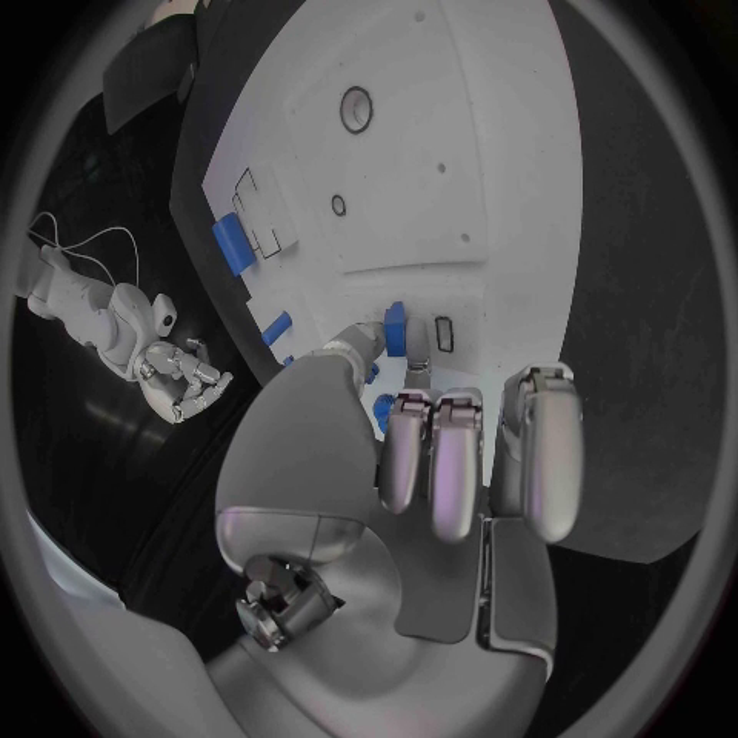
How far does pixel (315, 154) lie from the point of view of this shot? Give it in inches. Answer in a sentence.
Measured from the camera, pixel (315, 154) is 4.1 inches away.
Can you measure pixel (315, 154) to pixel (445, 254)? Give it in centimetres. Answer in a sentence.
Measured point to point, pixel (315, 154) and pixel (445, 254) are 9.8 centimetres apart.
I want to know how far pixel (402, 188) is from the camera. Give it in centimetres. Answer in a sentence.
Along the camera's viewing axis, pixel (402, 188) is 9.3 centimetres out.
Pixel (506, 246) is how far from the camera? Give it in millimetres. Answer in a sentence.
From where the picture was taken, pixel (506, 246) is about 87 millimetres away.
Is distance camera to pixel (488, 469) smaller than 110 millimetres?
nope
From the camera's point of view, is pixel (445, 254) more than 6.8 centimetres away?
yep
